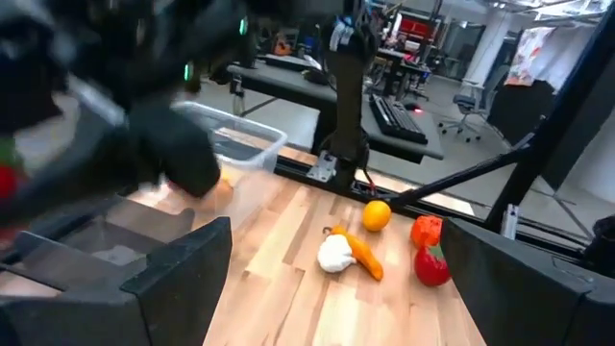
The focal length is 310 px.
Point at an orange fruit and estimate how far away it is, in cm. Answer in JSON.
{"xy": [377, 211], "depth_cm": 63.9}
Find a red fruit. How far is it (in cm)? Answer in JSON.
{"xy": [432, 272], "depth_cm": 52.0}
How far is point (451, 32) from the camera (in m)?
4.989
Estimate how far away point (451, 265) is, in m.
0.101
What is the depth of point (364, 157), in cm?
72.2
